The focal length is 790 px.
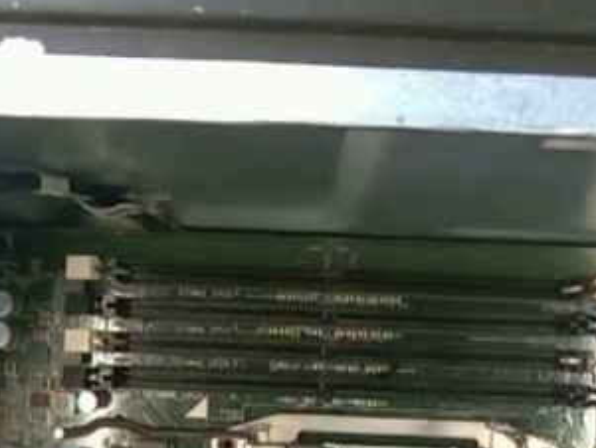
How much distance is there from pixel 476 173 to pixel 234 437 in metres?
0.110

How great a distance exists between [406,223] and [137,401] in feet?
0.308

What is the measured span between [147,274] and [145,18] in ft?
0.497

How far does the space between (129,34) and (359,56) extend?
25mm

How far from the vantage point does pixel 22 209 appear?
21.7 cm

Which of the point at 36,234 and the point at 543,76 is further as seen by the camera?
the point at 36,234

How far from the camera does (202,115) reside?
8.7 centimetres

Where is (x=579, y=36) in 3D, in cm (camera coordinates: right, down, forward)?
(3.0, -2.0, 8.7)

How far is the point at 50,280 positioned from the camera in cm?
23.3

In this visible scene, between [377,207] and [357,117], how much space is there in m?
0.111

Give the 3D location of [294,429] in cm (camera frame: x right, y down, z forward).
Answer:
(-0.1, 6.0, 22.5)

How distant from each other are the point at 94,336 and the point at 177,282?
0.030m

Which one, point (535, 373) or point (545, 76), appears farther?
point (535, 373)

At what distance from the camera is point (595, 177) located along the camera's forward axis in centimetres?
15.5

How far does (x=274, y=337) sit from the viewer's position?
22.9 centimetres

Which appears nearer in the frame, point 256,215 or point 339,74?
point 339,74

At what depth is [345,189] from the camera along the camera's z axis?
0.590 feet

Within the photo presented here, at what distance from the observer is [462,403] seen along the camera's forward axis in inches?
8.89

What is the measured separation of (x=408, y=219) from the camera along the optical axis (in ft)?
0.681

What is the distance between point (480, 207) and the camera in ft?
0.628

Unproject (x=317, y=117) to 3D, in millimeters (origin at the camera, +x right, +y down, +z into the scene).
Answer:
(2, -11, 86)
